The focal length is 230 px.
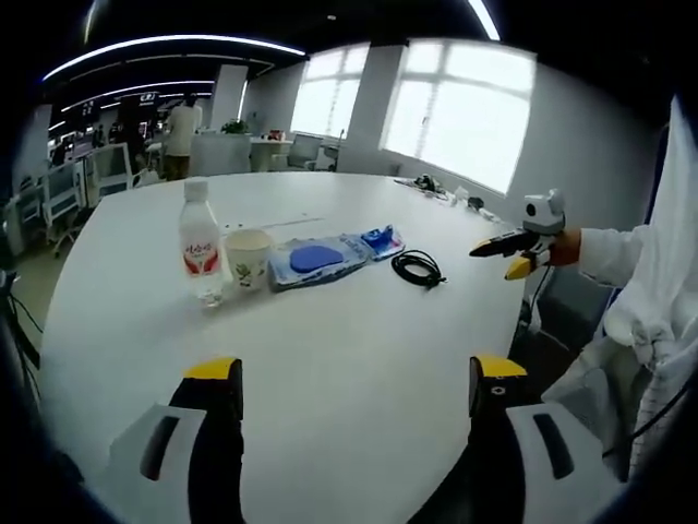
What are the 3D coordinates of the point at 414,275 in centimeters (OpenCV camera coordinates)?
(12.1, 3.3, 46.2)

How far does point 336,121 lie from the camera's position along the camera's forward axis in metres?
3.264

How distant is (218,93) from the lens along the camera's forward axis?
365.1cm

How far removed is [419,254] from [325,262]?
269 mm

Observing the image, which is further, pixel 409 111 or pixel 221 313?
pixel 409 111

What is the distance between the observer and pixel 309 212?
66.5 cm

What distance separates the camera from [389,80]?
7.747 ft

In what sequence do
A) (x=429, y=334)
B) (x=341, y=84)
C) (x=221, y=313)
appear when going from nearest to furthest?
(x=221, y=313)
(x=429, y=334)
(x=341, y=84)

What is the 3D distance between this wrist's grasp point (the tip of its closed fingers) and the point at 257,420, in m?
0.152

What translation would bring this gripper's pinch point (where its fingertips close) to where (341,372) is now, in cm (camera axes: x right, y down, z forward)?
(-1.4, 8.3, 12.5)

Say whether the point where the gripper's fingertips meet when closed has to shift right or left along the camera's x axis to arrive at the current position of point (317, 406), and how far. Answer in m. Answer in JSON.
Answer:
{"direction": "left", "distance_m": 0.038}

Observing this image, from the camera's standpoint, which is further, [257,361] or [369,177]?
[369,177]

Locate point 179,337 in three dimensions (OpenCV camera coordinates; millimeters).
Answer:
(-225, 100, 216)

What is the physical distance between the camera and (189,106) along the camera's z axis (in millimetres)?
1568

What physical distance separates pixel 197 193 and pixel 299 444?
282 mm

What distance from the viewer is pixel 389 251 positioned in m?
0.546

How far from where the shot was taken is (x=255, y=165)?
347.1 cm

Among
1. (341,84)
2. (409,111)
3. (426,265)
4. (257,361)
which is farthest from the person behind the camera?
(341,84)

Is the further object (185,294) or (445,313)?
(445,313)

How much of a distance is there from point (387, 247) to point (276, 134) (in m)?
3.597

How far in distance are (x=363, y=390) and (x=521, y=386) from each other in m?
0.206

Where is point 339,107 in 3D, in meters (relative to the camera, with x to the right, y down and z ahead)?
(-0.265, -2.476, 3.149)

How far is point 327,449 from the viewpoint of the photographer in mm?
163

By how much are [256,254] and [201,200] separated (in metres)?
0.110

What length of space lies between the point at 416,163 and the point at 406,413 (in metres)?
2.738

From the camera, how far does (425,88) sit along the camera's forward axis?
2.155 m

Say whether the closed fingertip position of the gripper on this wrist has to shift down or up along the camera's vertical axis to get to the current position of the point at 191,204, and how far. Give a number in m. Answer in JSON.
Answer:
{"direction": "up", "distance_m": 0.113}
